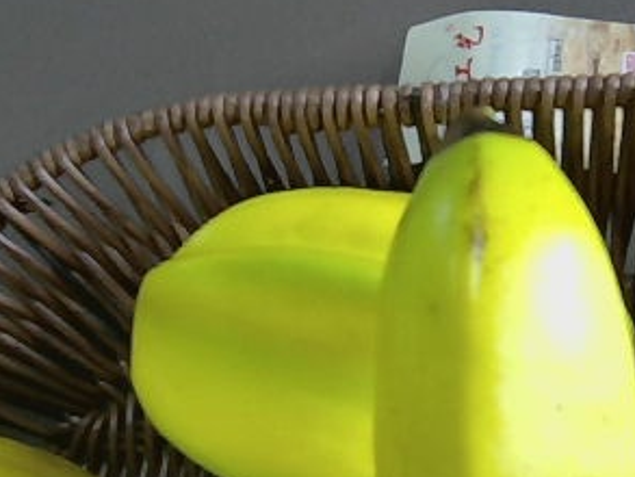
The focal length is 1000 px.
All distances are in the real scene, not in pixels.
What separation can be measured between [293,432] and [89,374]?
94 millimetres

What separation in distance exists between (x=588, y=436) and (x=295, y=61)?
198 millimetres

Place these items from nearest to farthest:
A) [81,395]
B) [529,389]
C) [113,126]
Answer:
[529,389] < [113,126] < [81,395]

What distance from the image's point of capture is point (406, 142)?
220 millimetres

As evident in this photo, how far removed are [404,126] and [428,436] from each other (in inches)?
4.96

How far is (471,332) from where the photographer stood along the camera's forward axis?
9.8cm

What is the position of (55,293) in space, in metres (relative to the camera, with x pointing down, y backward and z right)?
(0.014, -0.251, -0.063)

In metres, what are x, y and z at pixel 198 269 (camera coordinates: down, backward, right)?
(0.006, -0.195, -0.023)

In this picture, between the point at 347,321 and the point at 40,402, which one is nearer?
the point at 347,321

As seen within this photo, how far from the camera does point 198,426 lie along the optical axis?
0.619ft

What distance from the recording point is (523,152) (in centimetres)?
11.0

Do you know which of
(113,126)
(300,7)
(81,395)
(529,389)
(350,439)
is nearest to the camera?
(529,389)

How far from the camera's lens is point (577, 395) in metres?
0.095

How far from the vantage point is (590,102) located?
0.669 ft

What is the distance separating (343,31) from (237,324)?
115 mm

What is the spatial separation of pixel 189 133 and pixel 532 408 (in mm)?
150

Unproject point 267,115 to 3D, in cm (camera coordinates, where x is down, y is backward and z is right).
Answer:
(-2.7, -22.4, -1.1)

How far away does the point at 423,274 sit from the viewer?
106mm

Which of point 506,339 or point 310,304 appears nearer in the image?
point 506,339

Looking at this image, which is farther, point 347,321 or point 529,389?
point 347,321

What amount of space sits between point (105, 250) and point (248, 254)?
66 mm

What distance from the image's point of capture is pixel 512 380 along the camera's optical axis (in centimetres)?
9.6

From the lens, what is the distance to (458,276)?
101mm
